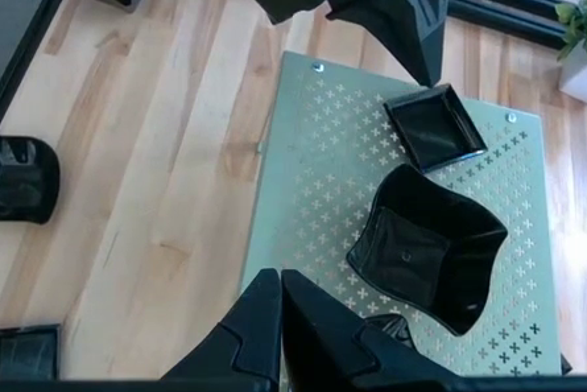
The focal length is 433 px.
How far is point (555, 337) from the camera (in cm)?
30.1
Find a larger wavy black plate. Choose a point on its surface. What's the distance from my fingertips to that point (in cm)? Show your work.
Where the fingertips would meet: at (290, 295), depth ≈ 10.9 cm
Larger wavy black plate: at (423, 248), depth ≈ 30.2 cm
Forward = object depth - fingertip depth = 30.2 - 10.9 = 19.3 cm
Right of the fingertips ≈ 11.3 cm
Down from the fingertips ≈ 0.1 cm
Distance = √(forward² + right² + down²) = √(19.3² + 11.3² + 0.1²) = 22.4 cm
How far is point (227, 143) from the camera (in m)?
0.480
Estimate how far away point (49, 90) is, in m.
0.467
